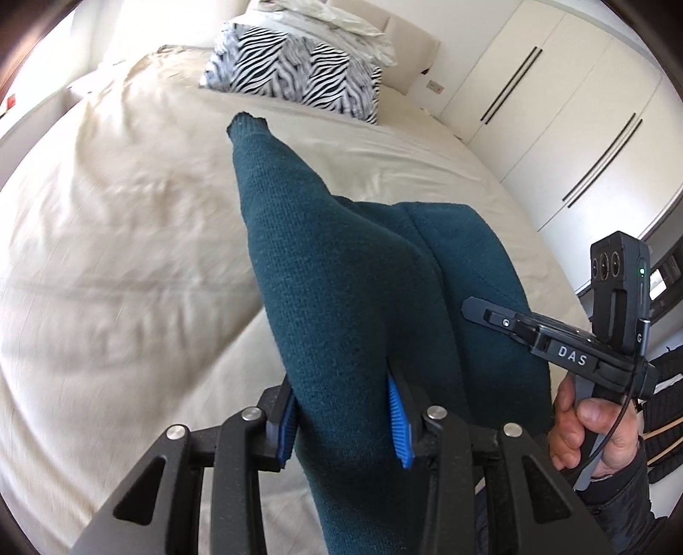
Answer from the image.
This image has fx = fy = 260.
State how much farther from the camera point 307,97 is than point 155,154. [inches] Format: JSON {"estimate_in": 14.3}
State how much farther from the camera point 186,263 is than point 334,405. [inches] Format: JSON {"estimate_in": 6.1}
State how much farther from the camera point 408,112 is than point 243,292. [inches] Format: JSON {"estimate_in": 34.4}
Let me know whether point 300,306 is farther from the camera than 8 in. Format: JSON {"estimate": false}
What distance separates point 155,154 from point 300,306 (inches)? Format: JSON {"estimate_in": 16.5}
